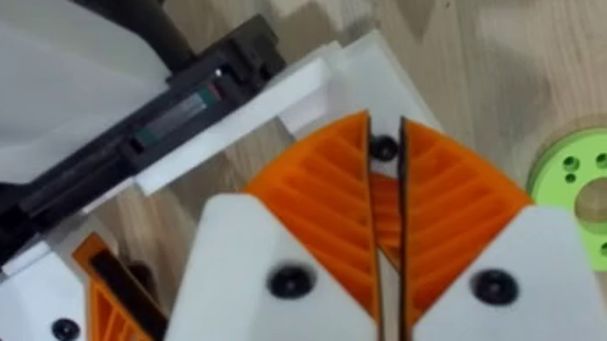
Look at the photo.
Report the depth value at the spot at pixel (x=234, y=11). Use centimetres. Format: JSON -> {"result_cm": 38.8}
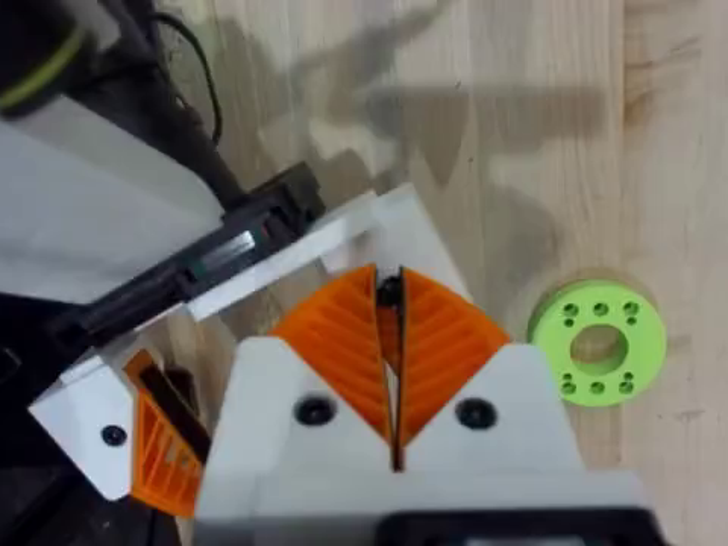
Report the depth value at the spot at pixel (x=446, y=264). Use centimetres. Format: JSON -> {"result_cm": 19.4}
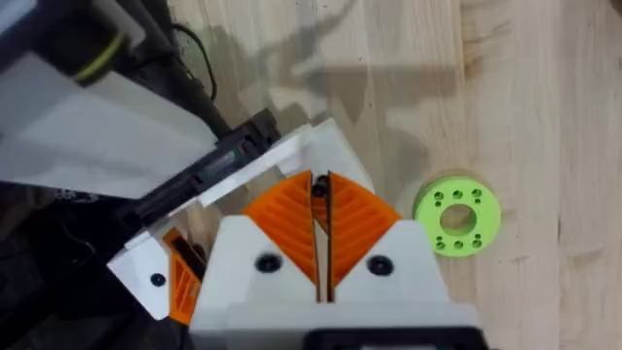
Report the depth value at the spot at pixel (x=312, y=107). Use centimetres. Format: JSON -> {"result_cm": 38.3}
